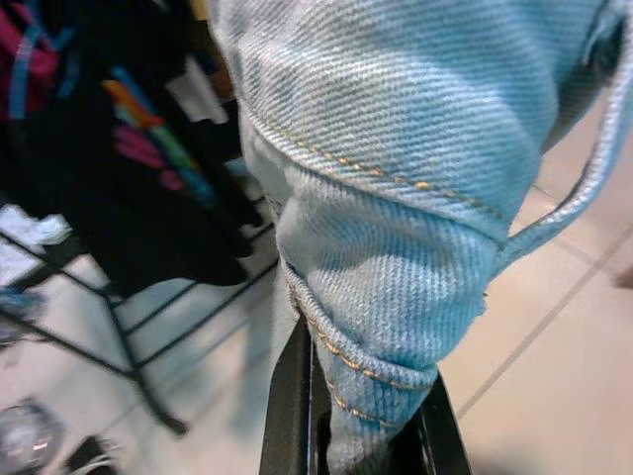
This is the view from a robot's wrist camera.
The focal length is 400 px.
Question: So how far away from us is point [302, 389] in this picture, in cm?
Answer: 6.9cm

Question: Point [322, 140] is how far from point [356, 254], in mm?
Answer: 18mm

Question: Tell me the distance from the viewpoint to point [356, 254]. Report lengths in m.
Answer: 0.063m

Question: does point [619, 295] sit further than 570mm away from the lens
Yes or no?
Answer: yes

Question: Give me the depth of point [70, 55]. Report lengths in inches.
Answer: 20.2in

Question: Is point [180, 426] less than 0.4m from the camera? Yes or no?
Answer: no

